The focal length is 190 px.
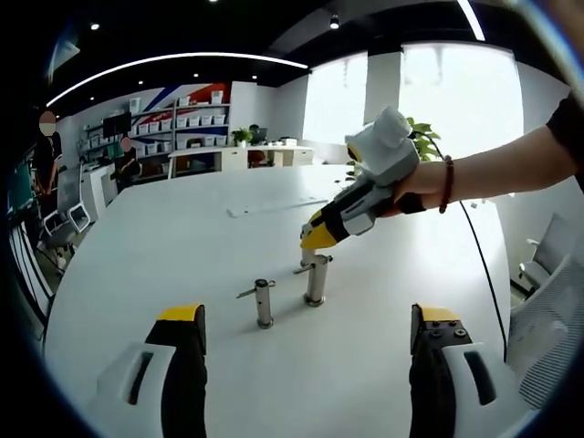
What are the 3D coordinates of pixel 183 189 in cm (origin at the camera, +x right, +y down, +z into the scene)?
(-45.2, -12.4, 62.5)

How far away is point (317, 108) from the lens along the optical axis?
12.066ft

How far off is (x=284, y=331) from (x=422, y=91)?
9.783ft

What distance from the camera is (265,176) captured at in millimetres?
862

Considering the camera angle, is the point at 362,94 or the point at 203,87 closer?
the point at 362,94

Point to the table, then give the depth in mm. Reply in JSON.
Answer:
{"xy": [165, 247], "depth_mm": 290}

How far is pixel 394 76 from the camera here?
6.595ft

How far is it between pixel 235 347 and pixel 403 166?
10.16 inches

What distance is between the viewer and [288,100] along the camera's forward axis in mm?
4364

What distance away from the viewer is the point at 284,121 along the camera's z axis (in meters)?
4.68

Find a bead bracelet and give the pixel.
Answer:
(447, 182)

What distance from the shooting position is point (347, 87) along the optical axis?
2912 mm

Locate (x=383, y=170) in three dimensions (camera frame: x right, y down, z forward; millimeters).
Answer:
(84, -55, 186)

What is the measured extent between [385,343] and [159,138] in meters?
5.36

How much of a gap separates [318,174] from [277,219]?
592 millimetres

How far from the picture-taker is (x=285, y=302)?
222 mm

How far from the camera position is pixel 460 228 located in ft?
1.60

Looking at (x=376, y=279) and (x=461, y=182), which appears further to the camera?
(x=376, y=279)
